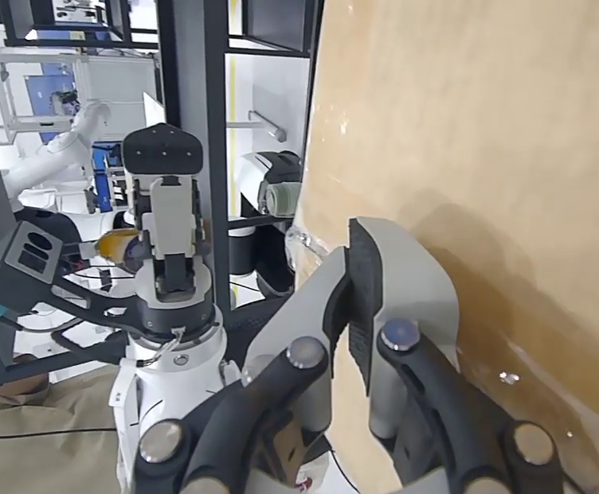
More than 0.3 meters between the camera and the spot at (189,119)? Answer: yes
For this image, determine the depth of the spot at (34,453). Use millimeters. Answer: 710 millimeters
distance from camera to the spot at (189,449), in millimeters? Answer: 73 millimeters
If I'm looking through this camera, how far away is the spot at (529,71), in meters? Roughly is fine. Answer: 0.07 meters
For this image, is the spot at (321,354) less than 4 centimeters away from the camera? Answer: no
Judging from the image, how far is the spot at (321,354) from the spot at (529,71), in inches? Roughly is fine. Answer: 3 inches
